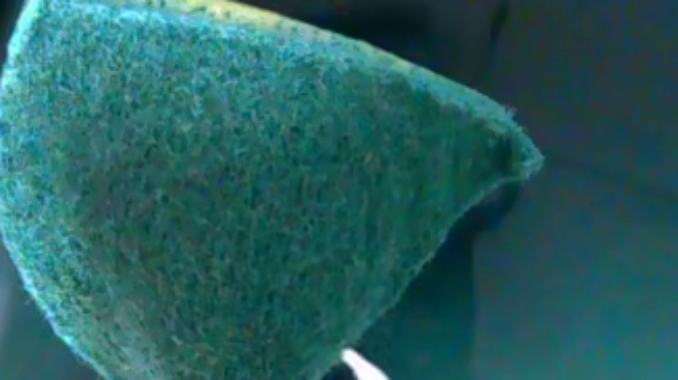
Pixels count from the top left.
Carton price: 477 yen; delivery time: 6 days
- closest to cam between the folded green sponge seen at column 225, row 233 and the spot at column 410, row 366?
- the folded green sponge seen at column 225, row 233
- Less than 50 millimeters from the camera: is that where the spot at column 608, row 158 is?
- no
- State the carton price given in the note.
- The carton price is 477 yen.
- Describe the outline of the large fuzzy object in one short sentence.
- It has a rounded left side and narrows to a blunt point on the right.
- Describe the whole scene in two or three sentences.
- A rough-textured green scouring sponge fills much of the view, with a strip of yellow showing along its top edge. Behind it are dark, smooth greenish surfaces, and a small white tip pokes in at the bottom. The image is slightly blurry and dimly lit.
- Seen from the camera, which is farther off, the spot at column 379, row 374 or the spot at column 138, row 92?
- the spot at column 379, row 374
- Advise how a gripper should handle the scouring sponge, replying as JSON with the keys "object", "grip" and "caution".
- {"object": "scouring sponge", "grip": "close gently on opposite sides", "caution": "it is soft and will compress, so avoid squeezing harder than needed"}
